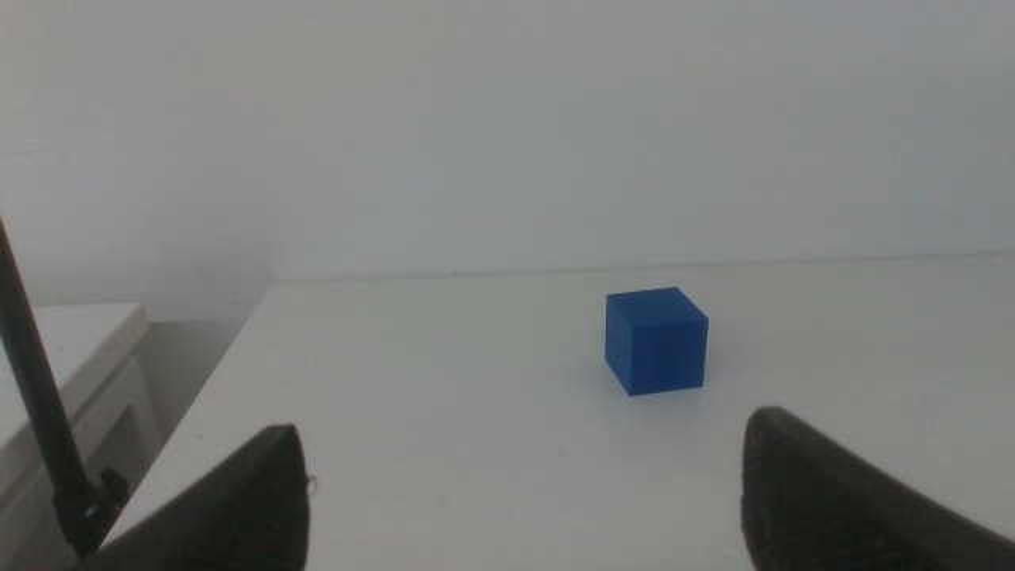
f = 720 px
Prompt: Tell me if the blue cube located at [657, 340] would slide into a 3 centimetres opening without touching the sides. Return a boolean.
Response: False

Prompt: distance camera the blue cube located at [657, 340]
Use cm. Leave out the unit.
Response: 44.9

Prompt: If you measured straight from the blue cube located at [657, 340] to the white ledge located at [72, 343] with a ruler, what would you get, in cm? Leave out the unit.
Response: 44.4

